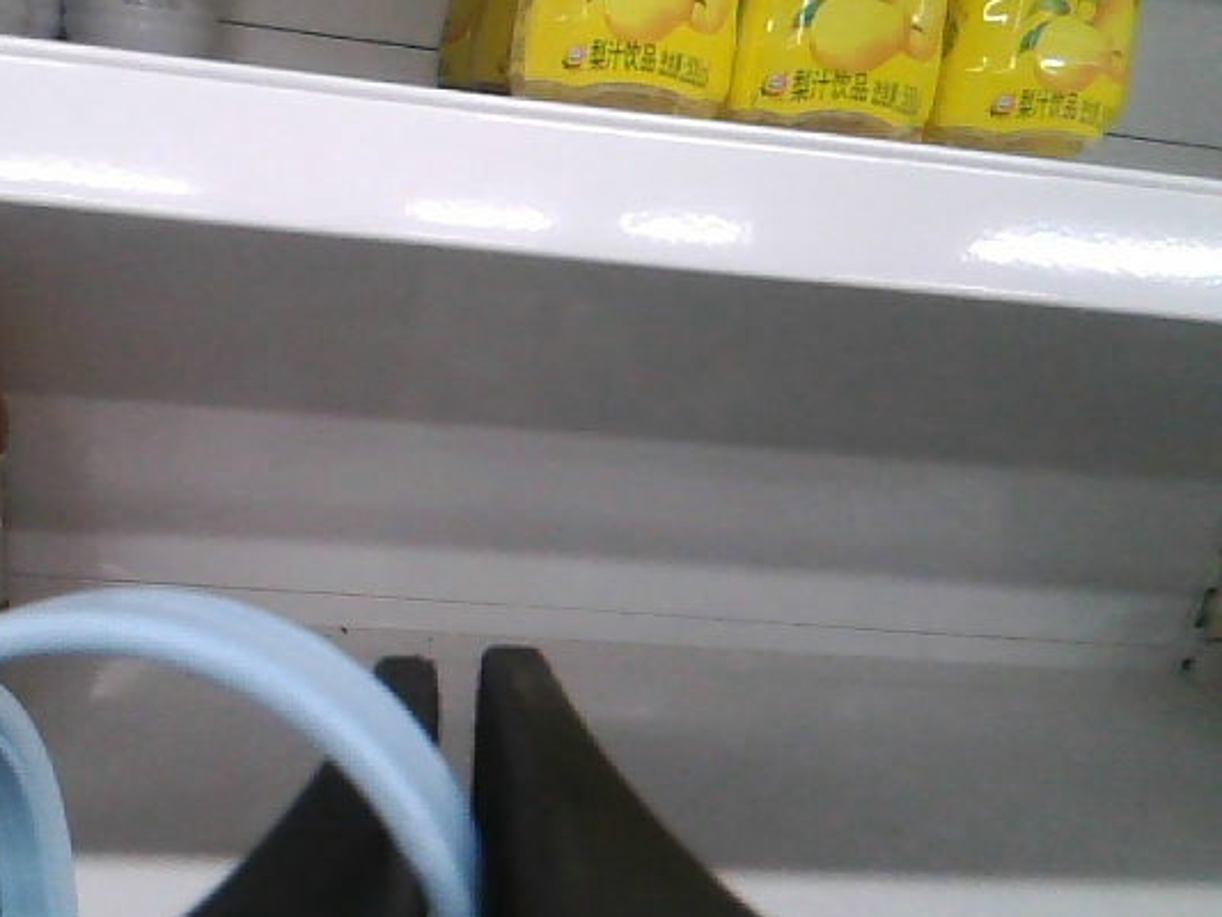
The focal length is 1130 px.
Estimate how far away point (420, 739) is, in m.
0.095
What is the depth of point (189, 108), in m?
0.234
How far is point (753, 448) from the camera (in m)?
0.656
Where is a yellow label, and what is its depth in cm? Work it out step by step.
Position in the image: (842, 14)
Opposite edges: (744, 16), (940, 39)
Apparent size = sqrt((940 - 744)**2 + (39 - 16)**2) = 197 px
True size ~ 5.5 cm
Depth = focal length * true size / apparent size = 1130 * 5.5 / 197 = 31.5 cm
